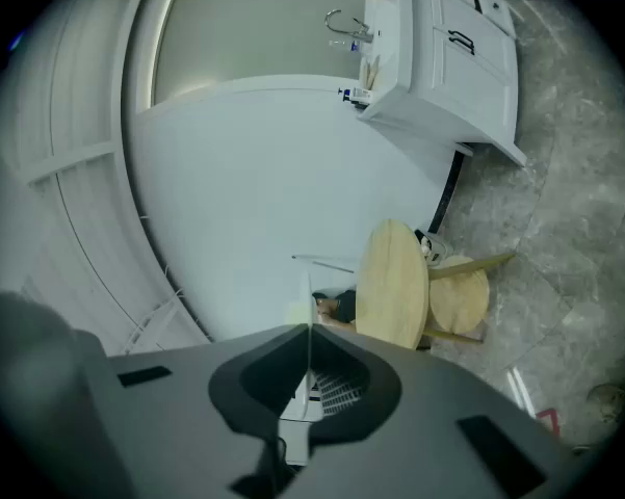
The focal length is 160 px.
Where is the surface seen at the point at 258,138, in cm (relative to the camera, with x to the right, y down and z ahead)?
(-32.5, -66.4, 80.2)

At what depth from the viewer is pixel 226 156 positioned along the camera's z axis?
0.86 meters

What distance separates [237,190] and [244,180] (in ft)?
0.31

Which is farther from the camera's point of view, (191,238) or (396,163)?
(191,238)

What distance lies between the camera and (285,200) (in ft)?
3.31

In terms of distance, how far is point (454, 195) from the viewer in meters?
0.88

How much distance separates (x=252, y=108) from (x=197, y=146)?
459mm

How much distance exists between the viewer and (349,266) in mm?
1285

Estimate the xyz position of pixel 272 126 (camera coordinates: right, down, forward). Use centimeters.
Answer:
(-23.1, -71.5, 76.1)

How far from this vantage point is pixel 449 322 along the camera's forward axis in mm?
577

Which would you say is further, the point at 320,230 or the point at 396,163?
the point at 320,230

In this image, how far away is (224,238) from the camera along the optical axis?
120.8cm

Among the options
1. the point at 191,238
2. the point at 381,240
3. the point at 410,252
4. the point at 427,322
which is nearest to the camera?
the point at 410,252

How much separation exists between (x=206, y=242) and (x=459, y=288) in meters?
1.81

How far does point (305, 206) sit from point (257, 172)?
38.3 cm

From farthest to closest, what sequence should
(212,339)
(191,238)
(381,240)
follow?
(212,339) > (191,238) > (381,240)

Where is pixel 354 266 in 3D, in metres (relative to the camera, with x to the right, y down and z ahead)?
(0.348, 0.144, 1.282)

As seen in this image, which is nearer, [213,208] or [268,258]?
[213,208]

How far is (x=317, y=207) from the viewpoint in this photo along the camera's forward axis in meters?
1.03

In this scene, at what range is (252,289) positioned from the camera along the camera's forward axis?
1535 millimetres

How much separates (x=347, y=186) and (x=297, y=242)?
0.54 meters

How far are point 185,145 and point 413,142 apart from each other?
149.9 centimetres

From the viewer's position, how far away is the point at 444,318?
24.28 inches
